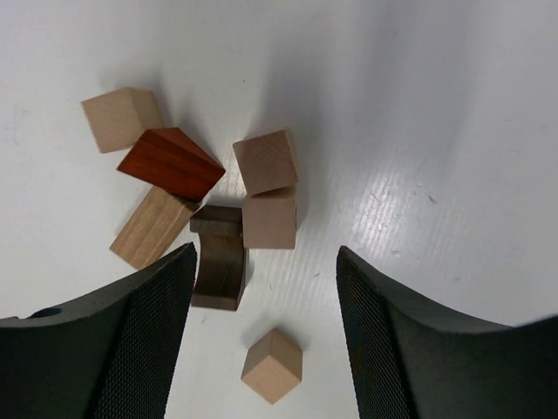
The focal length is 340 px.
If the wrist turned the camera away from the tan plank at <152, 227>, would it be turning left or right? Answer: right
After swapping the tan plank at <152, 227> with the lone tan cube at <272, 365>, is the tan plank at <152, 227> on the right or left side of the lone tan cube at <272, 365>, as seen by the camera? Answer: right
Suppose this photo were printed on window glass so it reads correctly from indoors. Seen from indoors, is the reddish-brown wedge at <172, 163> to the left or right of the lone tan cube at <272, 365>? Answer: left
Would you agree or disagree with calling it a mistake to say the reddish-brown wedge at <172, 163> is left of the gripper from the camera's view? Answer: disagree
